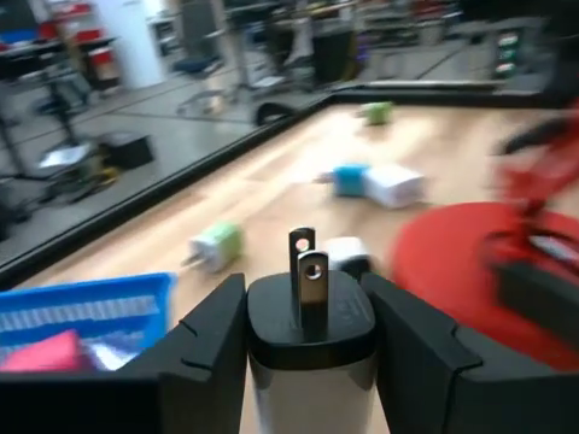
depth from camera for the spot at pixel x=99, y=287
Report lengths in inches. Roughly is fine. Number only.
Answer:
9
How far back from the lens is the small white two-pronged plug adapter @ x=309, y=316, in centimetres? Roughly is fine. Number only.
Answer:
9
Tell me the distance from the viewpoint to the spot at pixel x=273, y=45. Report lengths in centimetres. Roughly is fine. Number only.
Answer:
447
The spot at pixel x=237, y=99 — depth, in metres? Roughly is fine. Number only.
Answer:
4.47
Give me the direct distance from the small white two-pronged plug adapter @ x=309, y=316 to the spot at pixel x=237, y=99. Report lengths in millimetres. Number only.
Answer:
4633
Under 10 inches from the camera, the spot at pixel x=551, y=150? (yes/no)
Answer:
yes
